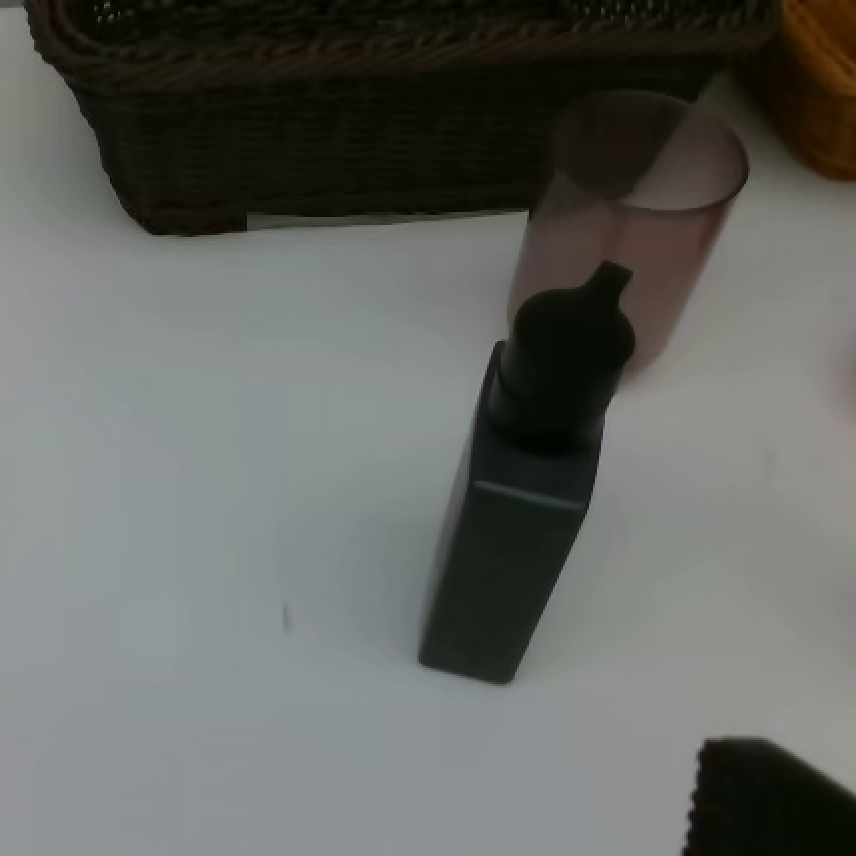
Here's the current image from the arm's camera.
Estimate how far from the lens the dark basket at pixel (x=229, y=109) is.
a: 46.8 centimetres b: 27.9 centimetres c: 78.4 centimetres d: 16.7 centimetres
a
Are you pointing at the dark basket at pixel (x=229, y=109) closely enough that the miss is under 1 centimetre?
a: No b: Yes
a
Report the horizontal and vertical correction that brings the gripper in line with the mauve cup at pixel (x=646, y=169).
a: 14.5 centimetres to the left, 0.5 centimetres up b: 14.5 centimetres to the right, 0.5 centimetres up
b
distance from camera to the mauve cup at pixel (x=646, y=169)?
a: 76.1 centimetres b: 46.3 centimetres
b
